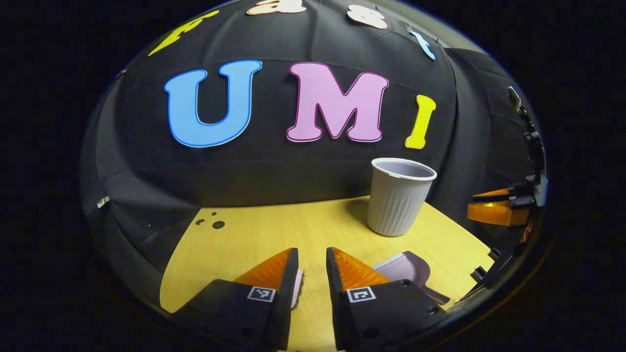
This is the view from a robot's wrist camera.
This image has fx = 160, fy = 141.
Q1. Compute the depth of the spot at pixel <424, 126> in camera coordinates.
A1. about 22.8 in

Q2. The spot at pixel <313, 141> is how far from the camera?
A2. about 20.5 in

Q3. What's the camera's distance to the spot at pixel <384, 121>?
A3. about 20.9 in

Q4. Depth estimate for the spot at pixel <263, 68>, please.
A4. about 13.4 in

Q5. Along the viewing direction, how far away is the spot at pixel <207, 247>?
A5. about 15.3 in

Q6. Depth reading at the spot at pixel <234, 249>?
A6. about 16.1 in

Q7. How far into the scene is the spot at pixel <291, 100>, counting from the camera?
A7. about 16.6 in

